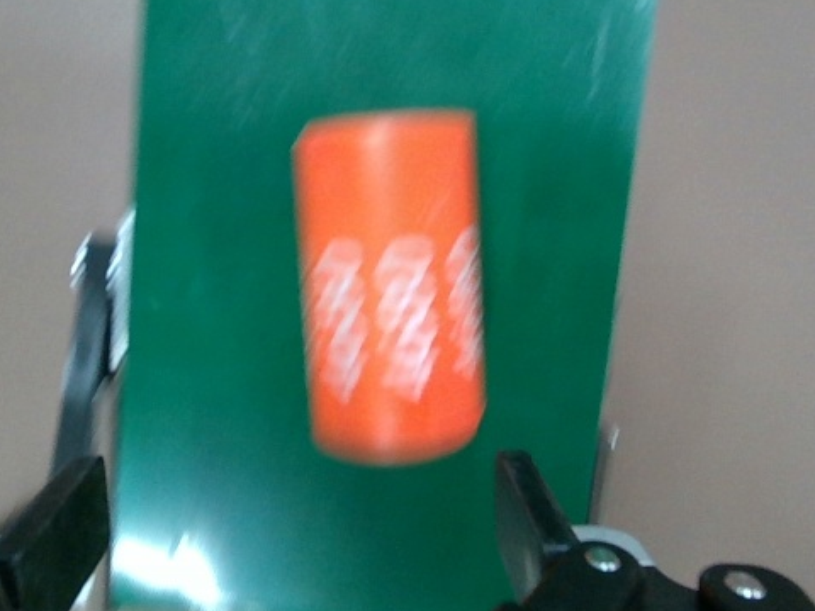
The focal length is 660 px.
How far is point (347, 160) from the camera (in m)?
0.18
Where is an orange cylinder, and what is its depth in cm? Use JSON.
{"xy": [389, 284], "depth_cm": 17.7}
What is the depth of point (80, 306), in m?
0.23
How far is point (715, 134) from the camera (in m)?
0.26
